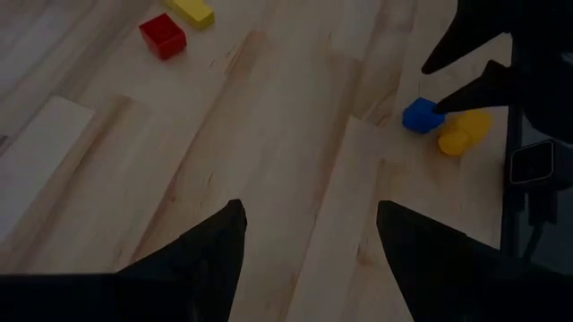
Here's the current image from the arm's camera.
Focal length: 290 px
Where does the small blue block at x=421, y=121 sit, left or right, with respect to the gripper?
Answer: Right.
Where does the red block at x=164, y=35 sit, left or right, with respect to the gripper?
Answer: Left.
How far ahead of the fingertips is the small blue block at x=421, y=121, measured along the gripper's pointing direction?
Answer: 21.5 centimeters.
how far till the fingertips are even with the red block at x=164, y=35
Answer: 21.7 centimeters.
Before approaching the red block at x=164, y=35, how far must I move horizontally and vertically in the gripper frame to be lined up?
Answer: 13.5 centimeters left, 7.8 centimeters up.
